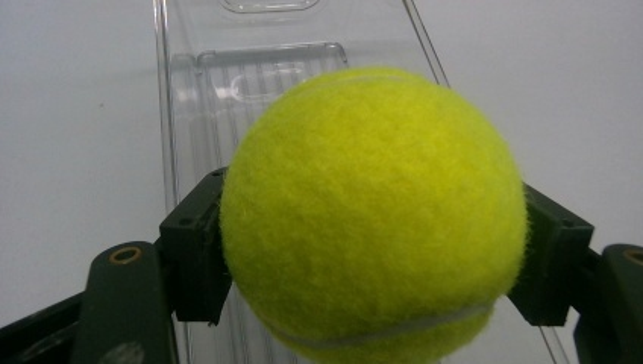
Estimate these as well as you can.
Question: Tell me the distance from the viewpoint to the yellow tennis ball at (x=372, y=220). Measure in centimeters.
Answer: 5.4

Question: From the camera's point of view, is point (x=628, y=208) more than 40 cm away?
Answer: Nope.

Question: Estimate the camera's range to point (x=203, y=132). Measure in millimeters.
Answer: 188

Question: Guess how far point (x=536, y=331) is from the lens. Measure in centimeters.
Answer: 16.5

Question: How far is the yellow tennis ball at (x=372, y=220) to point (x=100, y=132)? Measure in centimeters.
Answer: 18.4

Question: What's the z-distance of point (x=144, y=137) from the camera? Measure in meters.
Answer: 0.182

